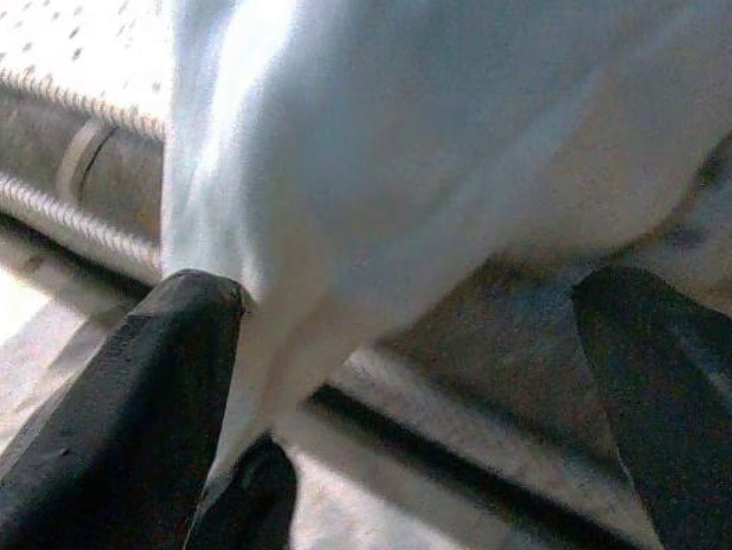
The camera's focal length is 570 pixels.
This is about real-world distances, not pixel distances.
<question>Quick check: how far is the spot at pixel (157, 417) from the spot at pixel (692, 180)?</question>
<answer>About 4 in.</answer>
<question>Is it the spot at pixel (208, 43) or the spot at pixel (432, 57) that's closer to the camera?</question>
<answer>The spot at pixel (432, 57).</answer>
<question>Verify: the spot at pixel (36, 77) has smaller depth from the camera than the spot at pixel (692, 180). Answer yes or no.</question>
<answer>No.</answer>
<question>The spot at pixel (409, 269) from the spot at pixel (29, 173), distance?</question>
<answer>About 10 in.</answer>
